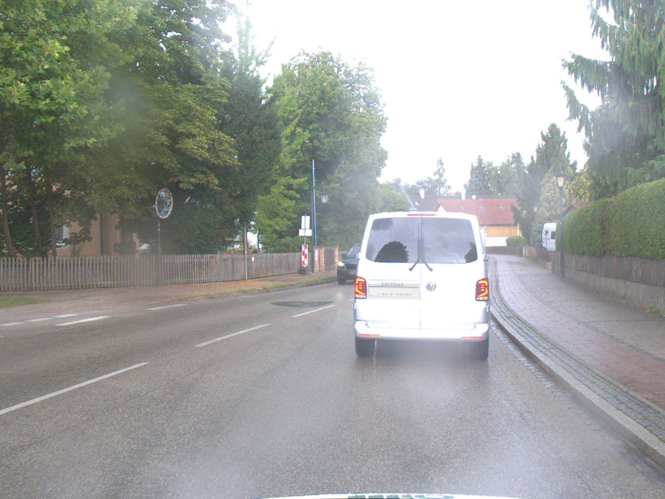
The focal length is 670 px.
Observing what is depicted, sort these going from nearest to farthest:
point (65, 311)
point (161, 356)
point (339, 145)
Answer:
point (161, 356), point (65, 311), point (339, 145)

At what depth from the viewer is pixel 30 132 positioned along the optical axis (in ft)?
55.1

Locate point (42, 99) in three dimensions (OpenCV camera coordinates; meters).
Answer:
(-5.90, -2.91, 13.95)

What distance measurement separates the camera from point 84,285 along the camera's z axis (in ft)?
70.1

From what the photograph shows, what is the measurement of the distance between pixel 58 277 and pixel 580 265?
17022mm

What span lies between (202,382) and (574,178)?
52.6 meters

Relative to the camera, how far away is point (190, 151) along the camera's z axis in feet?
64.5

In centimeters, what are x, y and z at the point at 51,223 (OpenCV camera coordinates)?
(-981, -85, 2400)

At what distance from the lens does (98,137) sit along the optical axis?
14713mm

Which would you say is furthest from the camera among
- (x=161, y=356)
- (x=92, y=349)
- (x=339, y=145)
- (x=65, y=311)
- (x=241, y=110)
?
(x=339, y=145)

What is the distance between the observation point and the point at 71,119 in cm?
1413

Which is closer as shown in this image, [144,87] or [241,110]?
[144,87]

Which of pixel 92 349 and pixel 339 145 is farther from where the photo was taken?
pixel 339 145

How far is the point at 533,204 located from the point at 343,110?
22.2m

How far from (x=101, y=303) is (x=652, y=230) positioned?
13136 mm

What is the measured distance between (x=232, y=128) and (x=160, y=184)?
10.1ft

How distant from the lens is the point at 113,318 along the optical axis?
46.5 ft

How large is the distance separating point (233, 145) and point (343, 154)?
19480mm

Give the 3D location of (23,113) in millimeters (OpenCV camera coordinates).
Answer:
(-6360, -2670, 14157)

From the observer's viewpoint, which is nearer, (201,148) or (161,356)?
(161,356)

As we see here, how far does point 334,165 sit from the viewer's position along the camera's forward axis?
44.7 metres

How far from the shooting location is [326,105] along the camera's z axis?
43188 millimetres

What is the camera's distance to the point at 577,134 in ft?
69.9
